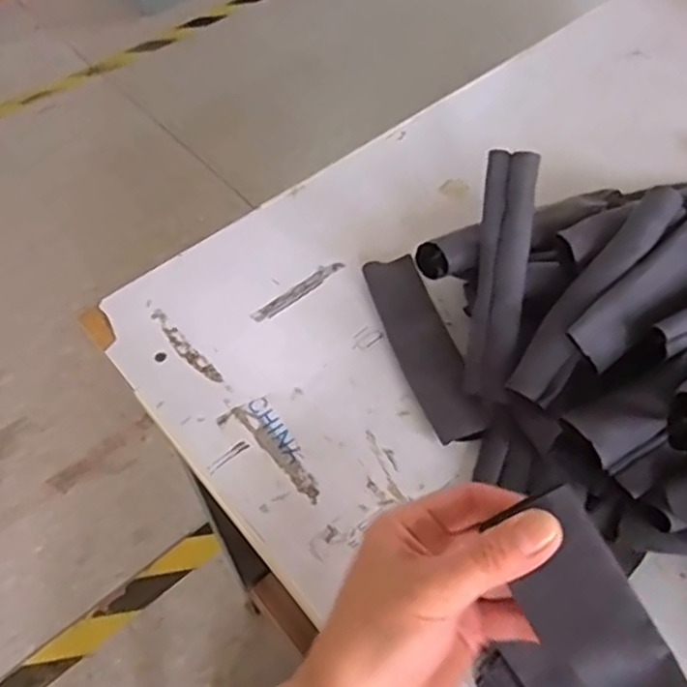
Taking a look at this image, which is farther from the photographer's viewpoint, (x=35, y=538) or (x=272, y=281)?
(x=35, y=538)

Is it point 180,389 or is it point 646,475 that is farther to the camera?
point 180,389

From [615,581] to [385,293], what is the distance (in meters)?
0.268

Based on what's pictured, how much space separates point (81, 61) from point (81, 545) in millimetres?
1734

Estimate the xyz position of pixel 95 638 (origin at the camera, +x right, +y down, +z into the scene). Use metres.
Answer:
(-0.395, 0.468, 1.100)

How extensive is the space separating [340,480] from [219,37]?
1946 millimetres

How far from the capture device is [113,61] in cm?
209.9

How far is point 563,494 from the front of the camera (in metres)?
0.291

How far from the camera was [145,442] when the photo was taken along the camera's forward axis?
1.297m

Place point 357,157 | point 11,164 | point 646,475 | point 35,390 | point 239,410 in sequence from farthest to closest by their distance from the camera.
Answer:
point 11,164, point 35,390, point 357,157, point 239,410, point 646,475

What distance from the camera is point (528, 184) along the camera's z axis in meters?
0.413

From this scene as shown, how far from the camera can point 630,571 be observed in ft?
1.276

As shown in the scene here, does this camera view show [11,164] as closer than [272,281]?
No

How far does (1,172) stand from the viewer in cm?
195.9

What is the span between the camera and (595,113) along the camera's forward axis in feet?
2.014

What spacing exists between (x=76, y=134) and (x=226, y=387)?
1771 millimetres

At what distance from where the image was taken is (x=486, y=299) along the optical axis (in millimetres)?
428

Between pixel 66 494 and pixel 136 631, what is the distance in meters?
0.299

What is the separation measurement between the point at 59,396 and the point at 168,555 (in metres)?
0.410

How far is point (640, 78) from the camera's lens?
0.655 meters

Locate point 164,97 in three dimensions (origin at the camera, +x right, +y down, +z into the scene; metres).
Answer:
(-0.522, -0.716, 2.012)

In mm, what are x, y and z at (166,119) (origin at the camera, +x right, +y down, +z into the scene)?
(-515, -654, 2019)

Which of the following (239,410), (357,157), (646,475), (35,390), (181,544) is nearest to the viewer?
(646,475)
